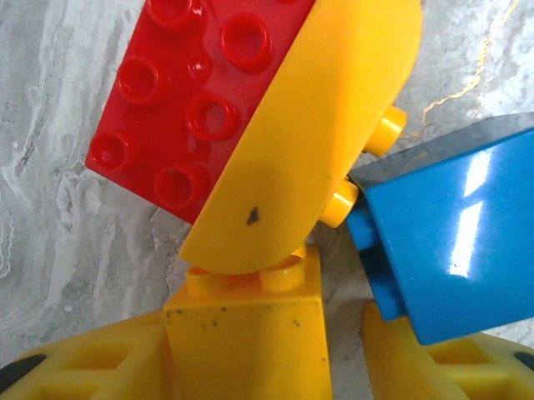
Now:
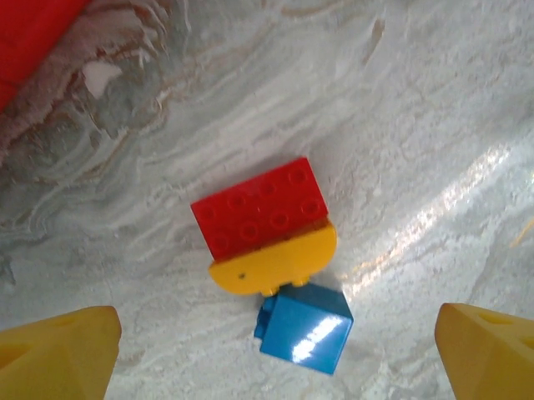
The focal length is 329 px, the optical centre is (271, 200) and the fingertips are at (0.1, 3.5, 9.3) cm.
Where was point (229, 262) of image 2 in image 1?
[206, 205]
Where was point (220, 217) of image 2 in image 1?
[139, 139]
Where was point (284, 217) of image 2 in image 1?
[252, 33]
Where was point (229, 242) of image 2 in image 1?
[188, 169]
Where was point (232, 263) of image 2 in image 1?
[212, 200]
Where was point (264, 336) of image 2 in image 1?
[403, 303]
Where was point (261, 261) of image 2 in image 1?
[270, 151]
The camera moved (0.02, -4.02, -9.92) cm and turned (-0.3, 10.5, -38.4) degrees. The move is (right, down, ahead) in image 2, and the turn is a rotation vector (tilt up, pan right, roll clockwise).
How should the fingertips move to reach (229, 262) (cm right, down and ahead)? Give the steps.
Same point in image 1: (206, 205)
Lens distortion: small
Corrected for the turn = (206, 205) rotated by (0.3, -10.5, 38.4) degrees = (157, 140)
Parallax in y = 140 - 262 = -122 px
Pixels from centre = 140 - 200 = -60 px
Depth = (focal length * move down - pixels from centre * move ahead) / parallax = (329 * (-4.02) - (-60) * (-9.92)) / (-122) = (-1322.58 - 595.2) / (-122) = -1917.78 / (-122) = 15.7 cm
Right of the camera = (x - centre x) * depth / focal length = (229 - 271) * 15.7 / 329 = -2.0 cm
Down from the camera = (y - centre y) * depth / focal length = (262 - 200) * 15.7 / 329 = 3.0 cm
From the fingertips = (right, down, depth) - fingertips = (-2.0, 3.0, 15.7) - (0.1, 3.5, 9.3) = (-2.1, -0.5, 6.4) cm
Between the fingers? no
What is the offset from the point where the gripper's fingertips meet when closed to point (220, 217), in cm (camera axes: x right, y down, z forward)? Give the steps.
Same point in image 1: (139, 139)
Lens distortion: small
Corrected for the turn = (139, 139) rotated by (0.3, -10.5, 38.4) degrees = (143, 38)
Parallax in y = 38 - 217 = -179 px
Pixels from centre = 38 - 200 = -162 px
Depth = (focal length * move down - pixels from centre * move ahead) / parallax = (329 * (-4.02) - (-162) * (-9.92)) / (-179) = (-1322.58 - 1607.04) / (-179) = -2929.62 / (-179) = 16.4 cm
Right of the camera = (x - centre x) * depth / focal length = (220 - 271) * 16.4 / 329 = -2.5 cm
Down from the camera = (y - centre y) * depth / focal length = (217 - 200) * 16.4 / 329 = 0.8 cm
From the fingertips = (right, down, depth) - fingertips = (-2.5, 0.8, 16.4) - (0.1, 3.5, 9.3) = (-2.6, -2.7, 7.1) cm
Between the fingers? no
